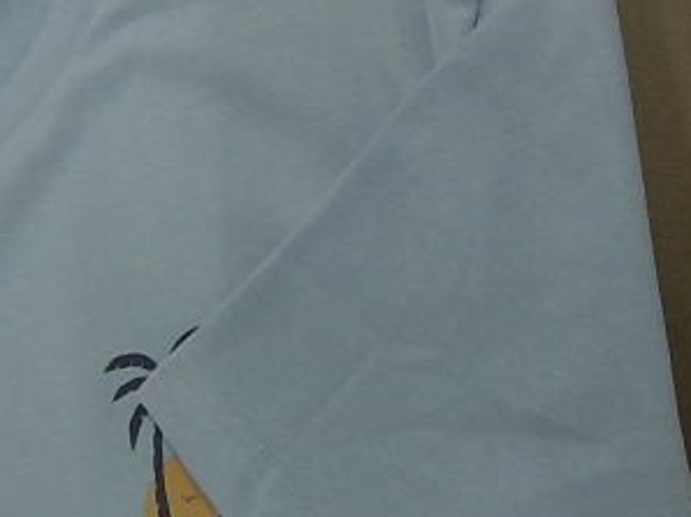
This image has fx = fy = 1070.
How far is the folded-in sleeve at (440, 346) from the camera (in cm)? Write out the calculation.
Real size ≈ 14.7 cm
Endpoints: (145, 393), (659, 313)
Size in the image = sqrt((659 - 145)^2 + (393 - 313)^2) = 520 px
Depth = focal length * real size / size in the image = 1070 * 14.7 / 520 = 30.2 cm
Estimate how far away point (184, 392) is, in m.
0.312
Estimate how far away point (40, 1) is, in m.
0.383
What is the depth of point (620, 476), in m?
0.259
